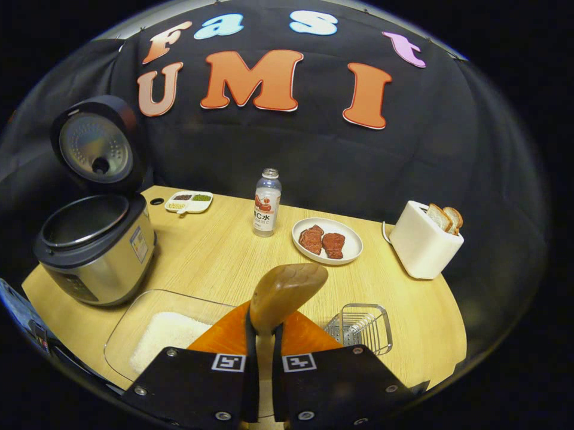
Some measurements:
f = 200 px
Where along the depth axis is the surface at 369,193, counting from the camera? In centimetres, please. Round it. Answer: 70 cm
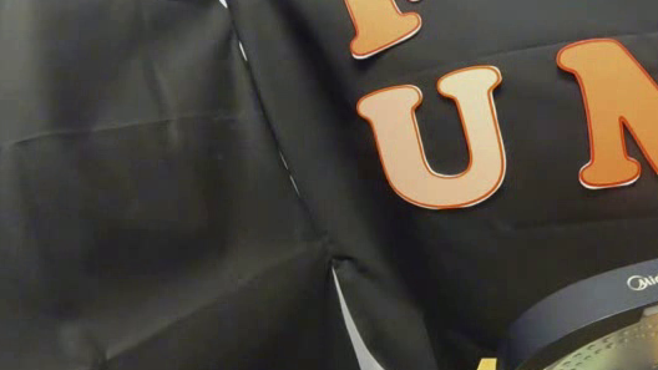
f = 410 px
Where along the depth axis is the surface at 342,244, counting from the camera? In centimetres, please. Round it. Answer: 104 cm
